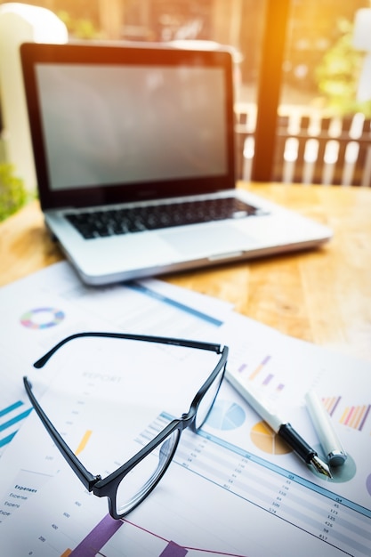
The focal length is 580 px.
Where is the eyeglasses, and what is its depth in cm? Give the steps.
Pixel: (149, 455)
Edge pixels: (89, 490), (215, 344)
Span in the image = √((215 - 89)² + (490 - 344)²) = 193 px
True span ≈ 10.9 cm
Depth = focal length · true span / span in the image = 580 · 10.9 / 193 = 32.8 cm
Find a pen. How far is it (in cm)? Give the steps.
Pixel: (280, 427)
Edge pixels: (226, 373), (331, 477)
Span in the image = √((331 - 226)² + (477 - 373)²) = 148 px
True span ≈ 9.1 cm
Depth = focal length · true span / span in the image = 580 · 9.1 / 148 = 35.7 cm
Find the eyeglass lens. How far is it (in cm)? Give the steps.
Pixel: (144, 475)
Edge pixels: (116, 512), (179, 432)
Span in the image = √((179 - 116)² + (512 - 432)²) = 102 px
True span ≈ 5.8 cm
Depth = focal length · true span / span in the image = 580 · 5.8 / 102 = 33.0 cm
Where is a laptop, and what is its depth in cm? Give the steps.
Pixel: (146, 161)
Edge pixels: (20, 49), (250, 257)
Span in the image = √((250 - 20)² + (257 - 49)²) = 310 px
True span ≈ 33.6 cm
Depth = focal length · true span / span in the image = 580 · 33.6 / 310 = 62.9 cm
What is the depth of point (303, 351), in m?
0.44
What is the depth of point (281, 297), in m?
0.53
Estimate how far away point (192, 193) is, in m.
0.69
